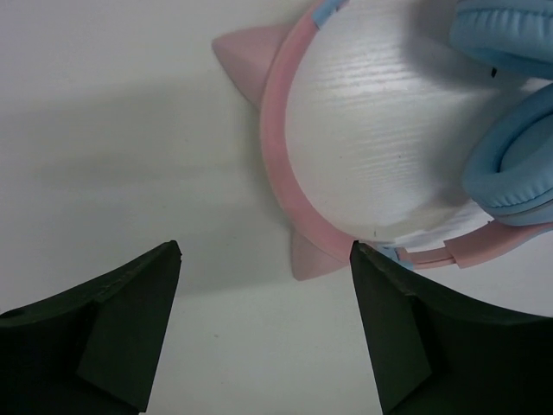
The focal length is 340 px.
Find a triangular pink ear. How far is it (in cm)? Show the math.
Position in the image: (246, 52)
Opposite edges: (214, 42), (271, 65)
Size in the image = sqrt((271 - 214)**2 + (65 - 42)**2) = 61 px
Physical size ~ 3.7 cm
Distance = focal length * physical size / size in the image = 340 * 3.7 / 61 = 20.6 cm
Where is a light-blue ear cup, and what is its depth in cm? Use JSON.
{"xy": [505, 34], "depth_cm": 14.9}
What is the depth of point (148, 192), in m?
0.23
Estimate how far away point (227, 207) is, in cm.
23.6
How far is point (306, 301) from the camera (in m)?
0.26
